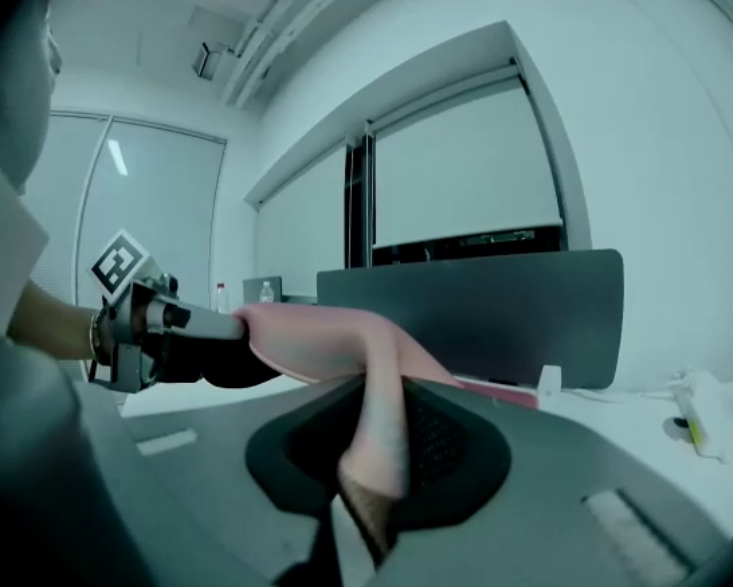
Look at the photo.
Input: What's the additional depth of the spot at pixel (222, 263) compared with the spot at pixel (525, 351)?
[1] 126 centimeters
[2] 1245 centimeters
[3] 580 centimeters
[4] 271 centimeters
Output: [1]
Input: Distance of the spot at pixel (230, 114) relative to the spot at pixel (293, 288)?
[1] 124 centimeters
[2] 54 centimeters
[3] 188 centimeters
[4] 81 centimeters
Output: [3]
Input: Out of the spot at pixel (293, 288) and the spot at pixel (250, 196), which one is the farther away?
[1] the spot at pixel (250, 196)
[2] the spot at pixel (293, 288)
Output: [1]
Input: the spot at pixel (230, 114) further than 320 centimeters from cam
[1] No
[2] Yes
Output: [1]
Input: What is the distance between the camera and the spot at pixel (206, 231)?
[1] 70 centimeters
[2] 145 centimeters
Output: [2]
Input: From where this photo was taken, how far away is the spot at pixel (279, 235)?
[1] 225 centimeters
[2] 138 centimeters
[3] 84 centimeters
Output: [2]
